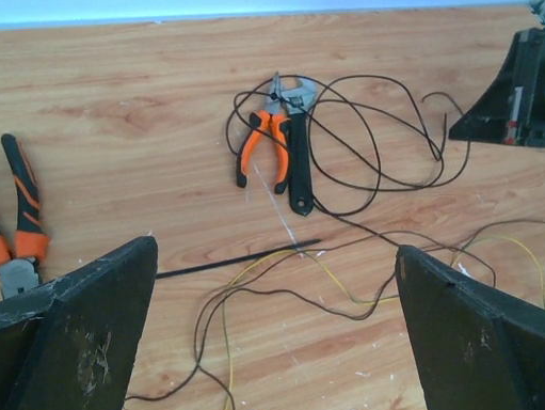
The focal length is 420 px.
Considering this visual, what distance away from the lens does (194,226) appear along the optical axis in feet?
1.328

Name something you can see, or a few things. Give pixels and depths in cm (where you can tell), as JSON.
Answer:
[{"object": "zip tie", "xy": [239, 259]}, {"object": "tabletop", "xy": [122, 99], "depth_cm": 46.3}]

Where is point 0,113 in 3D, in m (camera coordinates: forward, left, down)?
(0.427, 0.281, -0.094)

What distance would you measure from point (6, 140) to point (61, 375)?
38.0 cm

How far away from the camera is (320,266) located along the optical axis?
0.407 m

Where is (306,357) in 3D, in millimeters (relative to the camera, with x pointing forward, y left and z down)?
(364, -30, 132)

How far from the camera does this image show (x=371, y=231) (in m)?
0.436

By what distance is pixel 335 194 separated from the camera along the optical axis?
0.450m

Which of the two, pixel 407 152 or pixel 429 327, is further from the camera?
pixel 407 152

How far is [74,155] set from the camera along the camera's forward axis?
0.420 metres

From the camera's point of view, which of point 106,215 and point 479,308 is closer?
point 479,308

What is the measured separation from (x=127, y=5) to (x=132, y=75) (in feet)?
0.387

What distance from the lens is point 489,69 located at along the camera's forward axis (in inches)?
23.68

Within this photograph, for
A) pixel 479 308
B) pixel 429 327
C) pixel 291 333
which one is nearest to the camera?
pixel 479 308

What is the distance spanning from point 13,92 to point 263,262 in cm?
32.4

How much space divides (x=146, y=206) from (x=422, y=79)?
0.405 metres

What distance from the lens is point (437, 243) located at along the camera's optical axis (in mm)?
442

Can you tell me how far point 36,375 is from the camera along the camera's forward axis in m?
0.078
